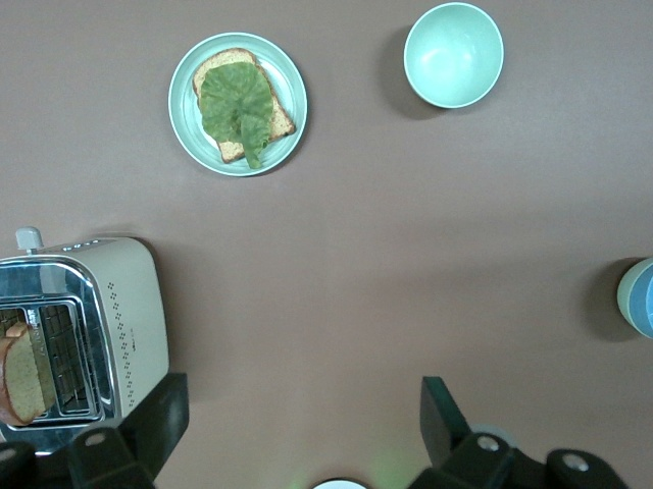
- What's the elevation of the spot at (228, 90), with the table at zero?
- About 0.030 m.
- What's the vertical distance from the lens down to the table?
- About 0.619 m.
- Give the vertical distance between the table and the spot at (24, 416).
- About 0.201 m.
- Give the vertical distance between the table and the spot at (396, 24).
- About 0.000 m.
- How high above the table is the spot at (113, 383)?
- About 0.174 m.
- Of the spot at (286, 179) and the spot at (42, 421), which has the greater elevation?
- The spot at (42, 421).
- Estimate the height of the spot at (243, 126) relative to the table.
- About 0.043 m.
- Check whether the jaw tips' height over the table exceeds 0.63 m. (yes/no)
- No.
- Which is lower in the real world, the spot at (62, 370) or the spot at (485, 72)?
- The spot at (485, 72).
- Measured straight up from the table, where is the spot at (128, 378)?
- About 0.145 m.
